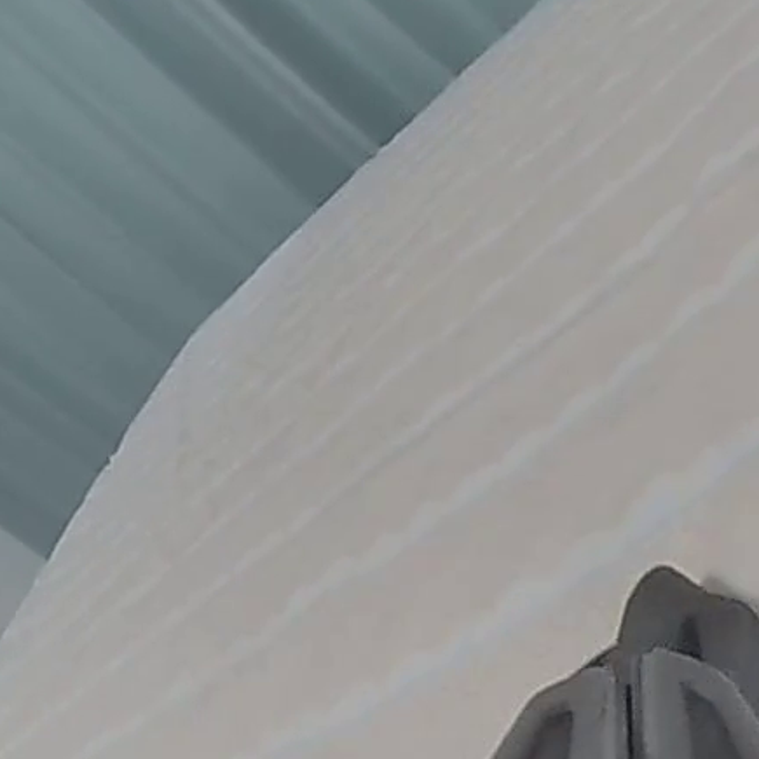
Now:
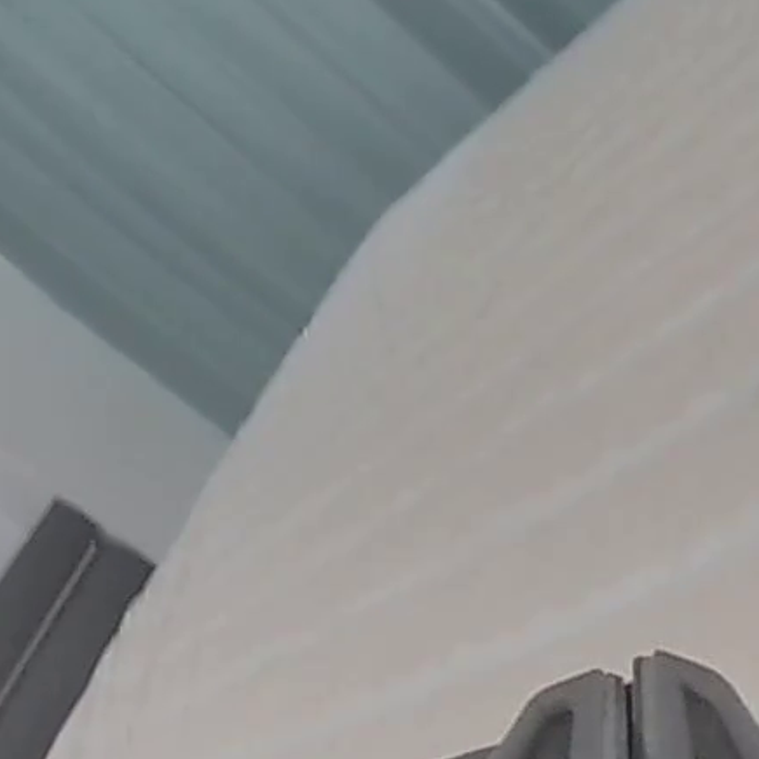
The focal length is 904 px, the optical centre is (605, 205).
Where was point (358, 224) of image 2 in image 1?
[180, 336]
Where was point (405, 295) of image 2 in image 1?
[208, 424]
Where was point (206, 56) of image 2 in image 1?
[14, 155]
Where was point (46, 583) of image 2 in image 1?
out of view
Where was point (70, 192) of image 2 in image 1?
out of view
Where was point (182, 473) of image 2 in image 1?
out of view
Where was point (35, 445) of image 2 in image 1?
out of view
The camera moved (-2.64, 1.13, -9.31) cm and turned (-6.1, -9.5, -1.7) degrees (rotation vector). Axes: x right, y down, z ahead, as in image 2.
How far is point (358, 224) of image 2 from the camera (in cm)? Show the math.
Match in image 1: (180, 336)
Lens distortion: too large to triangulate
Depth ≈ 201.1 cm
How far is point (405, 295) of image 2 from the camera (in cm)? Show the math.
Match in image 1: (208, 424)
Lens distortion: too large to triangulate
Depth ≈ 99.7 cm
